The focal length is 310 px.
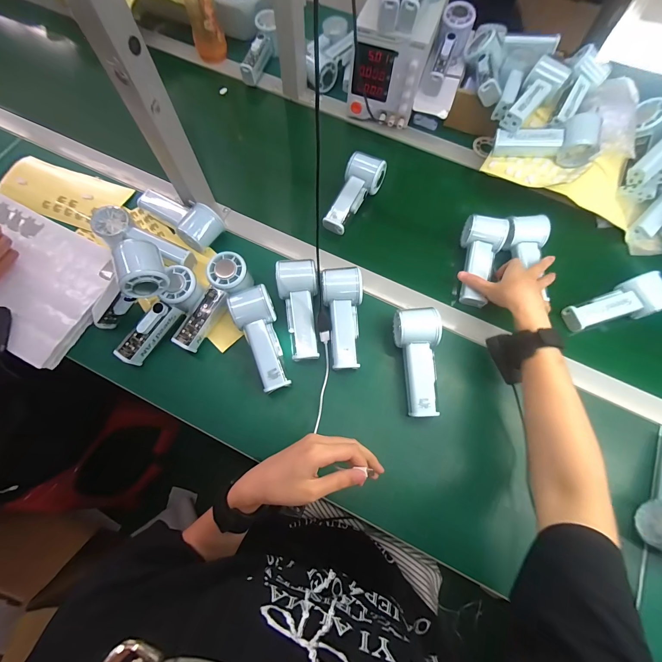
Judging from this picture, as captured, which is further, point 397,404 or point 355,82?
point 355,82

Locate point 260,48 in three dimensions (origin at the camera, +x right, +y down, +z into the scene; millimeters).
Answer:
(-150, -604, 656)

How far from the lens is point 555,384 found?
13.44 inches

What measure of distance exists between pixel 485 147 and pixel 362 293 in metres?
0.447

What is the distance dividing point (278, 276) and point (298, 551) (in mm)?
432

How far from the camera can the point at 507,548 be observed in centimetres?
40.8

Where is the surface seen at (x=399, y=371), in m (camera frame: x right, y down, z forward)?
(0.103, 0.061, 0.465)

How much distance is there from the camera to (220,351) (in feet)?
1.531

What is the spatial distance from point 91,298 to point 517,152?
0.757m

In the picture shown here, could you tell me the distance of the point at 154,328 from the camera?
438 mm

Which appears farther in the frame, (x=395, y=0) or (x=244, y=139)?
(x=244, y=139)

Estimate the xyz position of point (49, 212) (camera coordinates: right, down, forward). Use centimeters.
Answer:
(-48.9, -20.6, 53.4)

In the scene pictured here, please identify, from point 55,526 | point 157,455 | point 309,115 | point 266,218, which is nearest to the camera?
point 309,115

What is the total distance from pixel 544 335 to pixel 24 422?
78.6cm

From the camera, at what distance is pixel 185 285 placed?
1.432 ft

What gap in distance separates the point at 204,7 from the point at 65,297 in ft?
2.050

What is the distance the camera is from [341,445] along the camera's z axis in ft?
1.053

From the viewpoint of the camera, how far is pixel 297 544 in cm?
48.9

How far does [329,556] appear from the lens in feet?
1.636

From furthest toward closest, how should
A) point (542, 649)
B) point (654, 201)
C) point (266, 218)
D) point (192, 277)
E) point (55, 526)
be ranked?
point (266, 218), point (55, 526), point (654, 201), point (192, 277), point (542, 649)

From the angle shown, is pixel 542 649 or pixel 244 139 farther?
pixel 244 139

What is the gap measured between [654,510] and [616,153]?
55.4 centimetres

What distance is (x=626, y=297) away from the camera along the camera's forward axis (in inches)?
19.02
